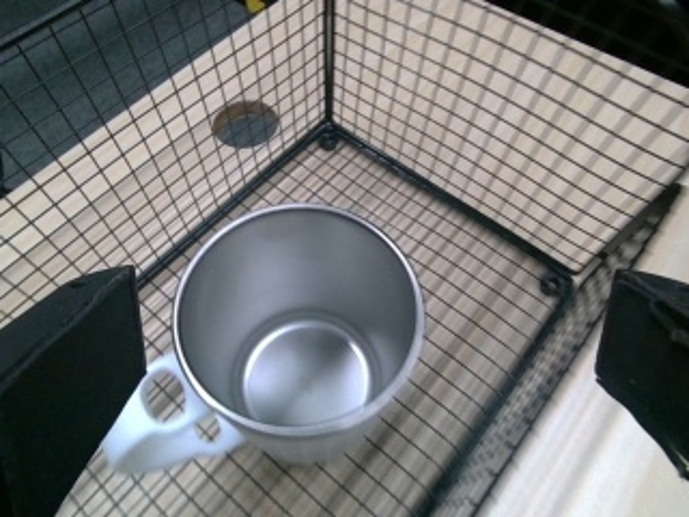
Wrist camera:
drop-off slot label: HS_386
Query: From where this photo was taken, how far away is the spot at (175, 240)? Use a full sentence.
Result: The distance from the camera to the spot at (175, 240) is 30.3 cm.
Query: the depth at the spot at (52, 266)? Use a full sentence.
Result: The distance between the lens and the spot at (52, 266) is 29.0 cm.
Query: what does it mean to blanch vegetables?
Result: Boil briefly, then chill in ice water
Query: Camera-to-mug @ (298, 324) range? Use a full sentence.
Result: The distance from the camera to the mug @ (298, 324) comes out to 26.1 cm.
Query: whats closer to the camera the spot at (263, 384) or the spot at (584, 160)
Use a full sentence.
Result: Measured from the camera, the closer of the spot at (263, 384) and the spot at (584, 160) is the spot at (263, 384).
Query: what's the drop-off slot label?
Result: The drop-off slot label is HS_386.
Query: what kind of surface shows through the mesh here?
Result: Light-coloured wood shows through the black wire mesh.
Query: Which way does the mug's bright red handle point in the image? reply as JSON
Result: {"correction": "the handle is white, not red", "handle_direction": "lower left"}
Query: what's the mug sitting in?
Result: A black wire basket
